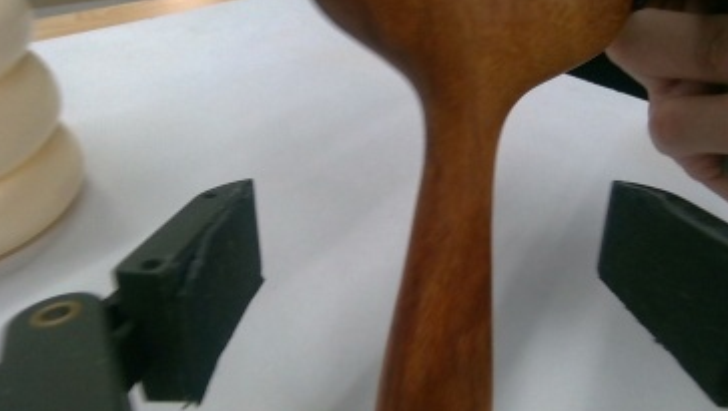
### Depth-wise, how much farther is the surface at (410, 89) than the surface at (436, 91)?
I'd say 0.265 metres.

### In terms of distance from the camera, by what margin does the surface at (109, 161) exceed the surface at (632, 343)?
The surface at (109, 161) sits 0.058 metres further back.

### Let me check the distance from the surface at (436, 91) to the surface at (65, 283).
Looks like 0.173 metres.

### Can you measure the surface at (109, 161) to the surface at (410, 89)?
About 0.210 metres.

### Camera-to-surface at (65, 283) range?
0.176 metres or so.

